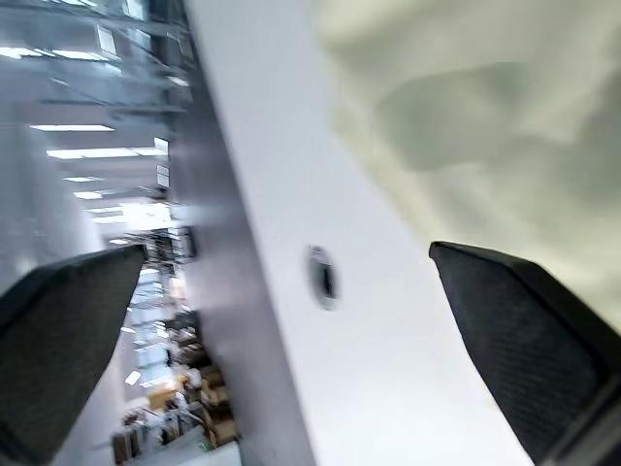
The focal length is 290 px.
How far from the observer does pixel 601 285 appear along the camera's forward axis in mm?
121

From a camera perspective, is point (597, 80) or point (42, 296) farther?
point (597, 80)

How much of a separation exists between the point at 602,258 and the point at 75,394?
18.2 cm

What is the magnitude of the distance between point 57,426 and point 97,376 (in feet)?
0.041

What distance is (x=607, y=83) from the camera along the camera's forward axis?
10.9 cm

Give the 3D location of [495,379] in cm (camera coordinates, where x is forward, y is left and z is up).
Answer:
(6.7, -4.2, -3.0)

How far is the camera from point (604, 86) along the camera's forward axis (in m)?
0.110

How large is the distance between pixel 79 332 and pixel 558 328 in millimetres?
96

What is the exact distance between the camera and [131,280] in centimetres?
8.6

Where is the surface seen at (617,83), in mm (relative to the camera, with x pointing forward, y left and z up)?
(107, -115, 60)

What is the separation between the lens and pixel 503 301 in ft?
0.207

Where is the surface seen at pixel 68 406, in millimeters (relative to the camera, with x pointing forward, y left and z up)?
(62, 51, -34)

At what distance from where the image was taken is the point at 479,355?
0.072m

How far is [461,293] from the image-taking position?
0.266 ft

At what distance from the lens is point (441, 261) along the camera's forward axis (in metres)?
0.092

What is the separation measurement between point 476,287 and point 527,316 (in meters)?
0.017

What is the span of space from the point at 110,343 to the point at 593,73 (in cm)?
19.0

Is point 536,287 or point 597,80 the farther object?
point 597,80

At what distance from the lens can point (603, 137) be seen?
0.113m
